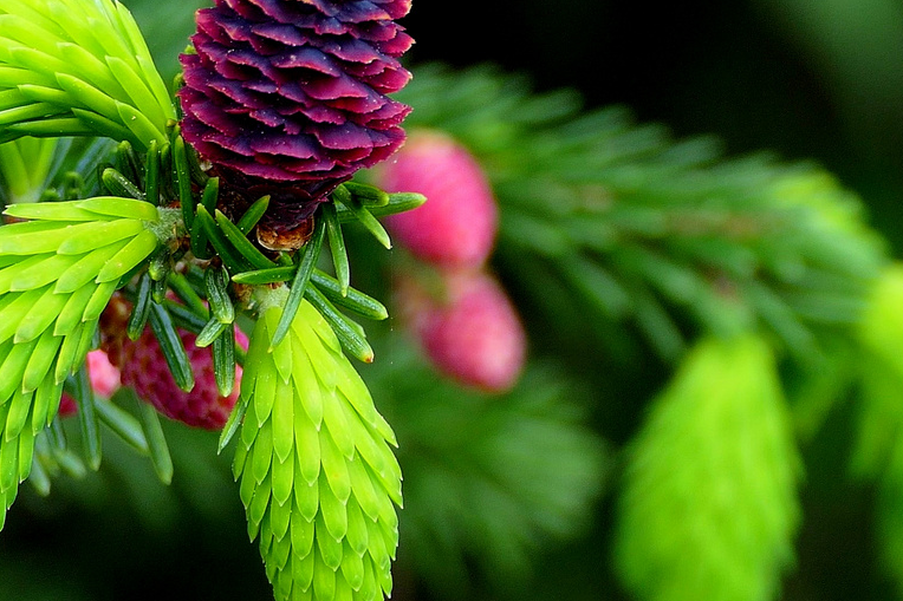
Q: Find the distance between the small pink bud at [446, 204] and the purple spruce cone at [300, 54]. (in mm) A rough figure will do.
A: 73
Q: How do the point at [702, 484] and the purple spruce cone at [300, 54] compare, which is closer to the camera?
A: purple spruce cone at [300, 54]
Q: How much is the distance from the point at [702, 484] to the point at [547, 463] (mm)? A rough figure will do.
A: 65
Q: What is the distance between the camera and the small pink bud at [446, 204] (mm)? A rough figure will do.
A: 268
